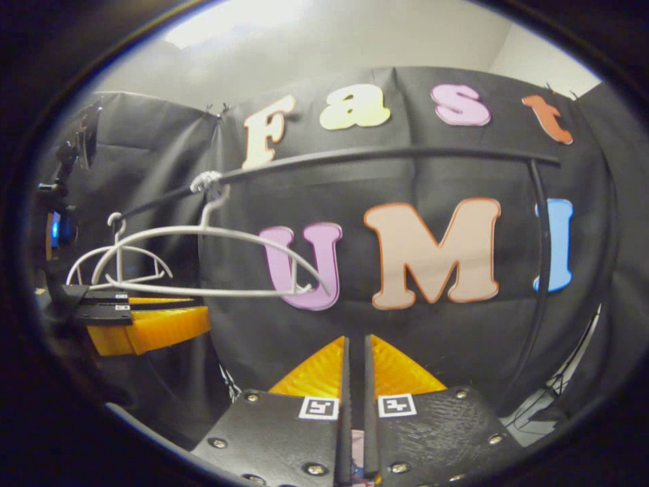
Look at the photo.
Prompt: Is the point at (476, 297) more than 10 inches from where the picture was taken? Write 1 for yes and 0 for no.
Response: 1

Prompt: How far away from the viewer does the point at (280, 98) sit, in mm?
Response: 742 millimeters

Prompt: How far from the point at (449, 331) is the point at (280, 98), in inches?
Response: 46.3 inches

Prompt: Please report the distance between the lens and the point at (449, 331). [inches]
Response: 18.3 inches

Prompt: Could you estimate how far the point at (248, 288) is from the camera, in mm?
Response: 721 millimeters

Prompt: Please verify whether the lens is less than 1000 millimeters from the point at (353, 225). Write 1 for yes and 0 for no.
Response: 1

